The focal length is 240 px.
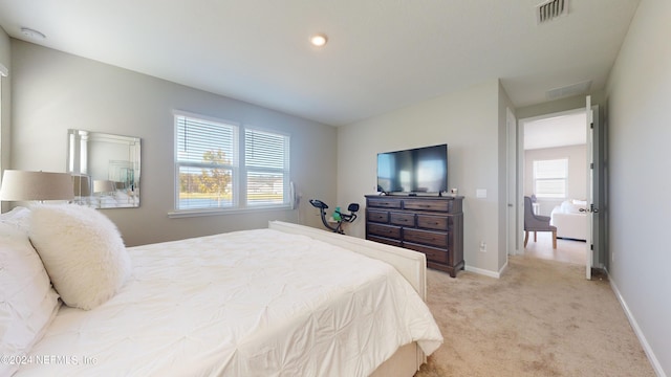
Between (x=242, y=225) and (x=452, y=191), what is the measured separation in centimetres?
324

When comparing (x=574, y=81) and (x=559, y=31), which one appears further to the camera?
(x=574, y=81)

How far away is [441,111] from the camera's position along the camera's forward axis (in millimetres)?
3613

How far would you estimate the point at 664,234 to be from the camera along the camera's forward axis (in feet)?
4.86

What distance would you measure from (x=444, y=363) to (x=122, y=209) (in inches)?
140

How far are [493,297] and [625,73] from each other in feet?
8.13

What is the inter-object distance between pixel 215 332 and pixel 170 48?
111 inches

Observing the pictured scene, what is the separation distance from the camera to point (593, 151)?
3.42 metres

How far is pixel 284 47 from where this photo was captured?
242 cm

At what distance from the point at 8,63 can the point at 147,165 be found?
136 centimetres

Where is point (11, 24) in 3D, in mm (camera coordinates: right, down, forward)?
(-2815, -1423, 2090)

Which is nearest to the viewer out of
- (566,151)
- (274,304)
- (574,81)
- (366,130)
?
(274,304)

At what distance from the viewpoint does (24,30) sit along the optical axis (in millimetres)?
2156

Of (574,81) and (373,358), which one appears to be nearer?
(373,358)

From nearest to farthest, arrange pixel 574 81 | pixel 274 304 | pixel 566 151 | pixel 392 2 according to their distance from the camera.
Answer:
pixel 274 304 → pixel 392 2 → pixel 574 81 → pixel 566 151

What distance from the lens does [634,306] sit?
2.00 metres

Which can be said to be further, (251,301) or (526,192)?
(526,192)

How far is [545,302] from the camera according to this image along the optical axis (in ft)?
8.00

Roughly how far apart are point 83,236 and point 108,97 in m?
2.61

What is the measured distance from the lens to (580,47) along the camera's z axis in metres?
2.41

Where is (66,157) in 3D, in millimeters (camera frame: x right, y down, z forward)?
(-2830, -325, 2535)

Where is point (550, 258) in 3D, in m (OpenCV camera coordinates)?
(3.58, 1.16, 4.00)

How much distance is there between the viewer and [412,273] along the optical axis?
144 centimetres
